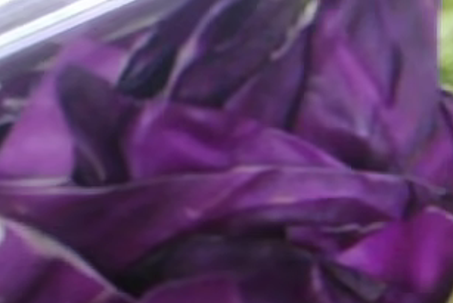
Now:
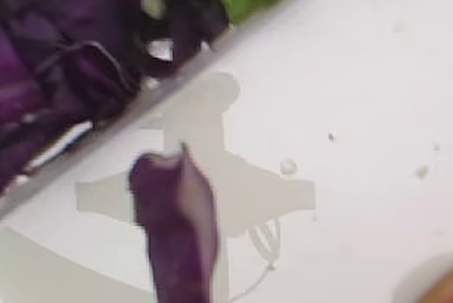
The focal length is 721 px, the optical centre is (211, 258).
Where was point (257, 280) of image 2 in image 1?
out of view
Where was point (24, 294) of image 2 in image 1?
out of view
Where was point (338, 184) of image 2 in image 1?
out of view
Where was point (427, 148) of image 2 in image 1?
out of view
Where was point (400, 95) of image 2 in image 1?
out of view
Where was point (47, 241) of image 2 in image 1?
out of view
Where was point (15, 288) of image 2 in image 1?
out of view
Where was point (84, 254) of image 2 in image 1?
out of view
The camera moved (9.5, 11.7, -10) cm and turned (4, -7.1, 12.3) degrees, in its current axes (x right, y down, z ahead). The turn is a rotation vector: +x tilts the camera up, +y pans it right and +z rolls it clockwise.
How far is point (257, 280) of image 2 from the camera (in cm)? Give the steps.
In image 1: out of view, so can't triangulate
Depth by eye: about 27.0 cm
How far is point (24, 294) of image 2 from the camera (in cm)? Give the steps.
In image 1: out of view, so can't triangulate
Depth by eye: about 26.9 cm
